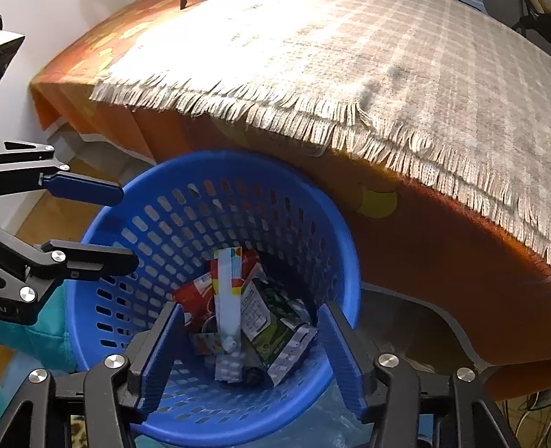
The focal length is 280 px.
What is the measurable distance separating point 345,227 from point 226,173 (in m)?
0.127

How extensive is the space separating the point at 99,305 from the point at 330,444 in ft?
1.192

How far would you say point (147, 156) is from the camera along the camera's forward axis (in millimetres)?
413

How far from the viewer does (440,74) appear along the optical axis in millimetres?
201

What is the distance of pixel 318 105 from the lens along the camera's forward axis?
190 millimetres

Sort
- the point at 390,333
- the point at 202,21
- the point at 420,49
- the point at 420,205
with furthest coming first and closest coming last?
1. the point at 390,333
2. the point at 202,21
3. the point at 420,49
4. the point at 420,205

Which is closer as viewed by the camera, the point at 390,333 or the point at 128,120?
the point at 128,120

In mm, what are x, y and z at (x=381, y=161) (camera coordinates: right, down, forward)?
(67, -40, 164)

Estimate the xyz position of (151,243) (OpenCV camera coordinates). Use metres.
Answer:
(-0.142, 0.021, 0.296)

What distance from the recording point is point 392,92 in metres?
0.191

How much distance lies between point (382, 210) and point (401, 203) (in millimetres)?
20

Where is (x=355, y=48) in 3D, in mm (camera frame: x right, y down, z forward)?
(80, -168, 223)

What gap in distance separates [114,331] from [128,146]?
33.0 cm

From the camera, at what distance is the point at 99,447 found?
3.6 cm

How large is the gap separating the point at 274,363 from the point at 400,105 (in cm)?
30.4

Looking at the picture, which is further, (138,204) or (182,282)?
(182,282)

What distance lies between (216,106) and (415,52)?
0.687 ft

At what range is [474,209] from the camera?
0.144 metres

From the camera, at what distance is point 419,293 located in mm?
259

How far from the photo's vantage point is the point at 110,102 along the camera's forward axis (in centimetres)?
26.1

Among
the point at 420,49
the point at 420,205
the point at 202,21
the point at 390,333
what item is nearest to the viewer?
the point at 420,205

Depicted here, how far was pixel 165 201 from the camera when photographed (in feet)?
0.909

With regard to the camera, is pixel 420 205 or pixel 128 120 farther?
pixel 128 120
